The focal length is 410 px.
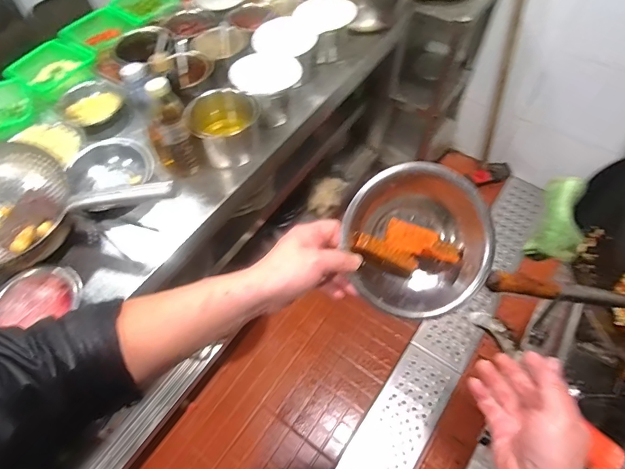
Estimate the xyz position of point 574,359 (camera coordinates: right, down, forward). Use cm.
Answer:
(43.2, 20.7, 72.1)

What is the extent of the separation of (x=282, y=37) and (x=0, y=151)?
0.694 metres

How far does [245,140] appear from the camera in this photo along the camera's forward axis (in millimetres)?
953

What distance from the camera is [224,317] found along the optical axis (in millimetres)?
390

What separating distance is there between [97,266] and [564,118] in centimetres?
176.1

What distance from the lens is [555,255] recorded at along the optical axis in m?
0.621

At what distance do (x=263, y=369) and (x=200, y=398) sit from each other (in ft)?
0.797

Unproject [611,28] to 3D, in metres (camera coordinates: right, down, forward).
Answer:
(0.993, -0.687, 1.461)

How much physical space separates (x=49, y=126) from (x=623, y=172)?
3.868ft

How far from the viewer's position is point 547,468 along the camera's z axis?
14.11 inches

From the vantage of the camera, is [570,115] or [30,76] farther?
[570,115]

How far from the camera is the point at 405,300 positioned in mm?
476

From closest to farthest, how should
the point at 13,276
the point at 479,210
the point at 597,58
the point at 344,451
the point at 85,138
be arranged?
the point at 479,210
the point at 13,276
the point at 85,138
the point at 344,451
the point at 597,58

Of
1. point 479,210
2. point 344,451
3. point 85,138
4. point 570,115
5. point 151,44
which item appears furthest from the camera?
point 570,115

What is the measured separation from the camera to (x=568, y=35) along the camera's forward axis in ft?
5.029

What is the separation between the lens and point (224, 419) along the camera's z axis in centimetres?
143.1

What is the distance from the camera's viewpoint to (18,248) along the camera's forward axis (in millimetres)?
745

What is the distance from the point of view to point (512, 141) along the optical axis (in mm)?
1868

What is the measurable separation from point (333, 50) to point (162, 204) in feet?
2.187

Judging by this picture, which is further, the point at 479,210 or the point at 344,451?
the point at 344,451

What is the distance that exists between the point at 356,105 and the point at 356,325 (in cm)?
83.3

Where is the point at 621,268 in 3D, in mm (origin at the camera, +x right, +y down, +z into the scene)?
(521, 58, 743)

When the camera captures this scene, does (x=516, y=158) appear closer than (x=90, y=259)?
No
